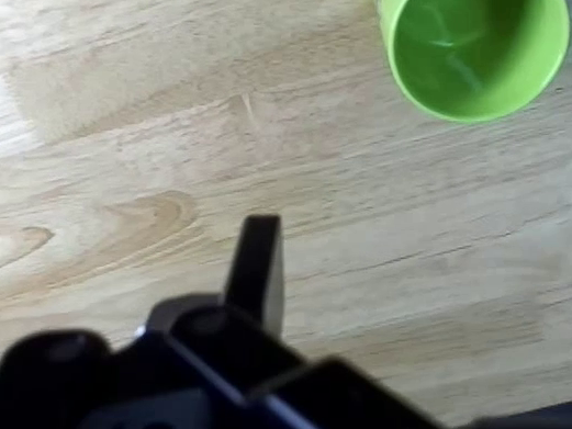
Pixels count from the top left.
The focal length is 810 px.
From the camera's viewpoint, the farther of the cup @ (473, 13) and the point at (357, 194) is the point at (357, 194).
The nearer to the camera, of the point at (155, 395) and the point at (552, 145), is the point at (155, 395).
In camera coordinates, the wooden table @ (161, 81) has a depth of forty-eight centimetres.
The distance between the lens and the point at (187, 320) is twelve centimetres.
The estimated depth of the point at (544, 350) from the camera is sixty centimetres.
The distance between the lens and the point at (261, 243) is fifteen centimetres.
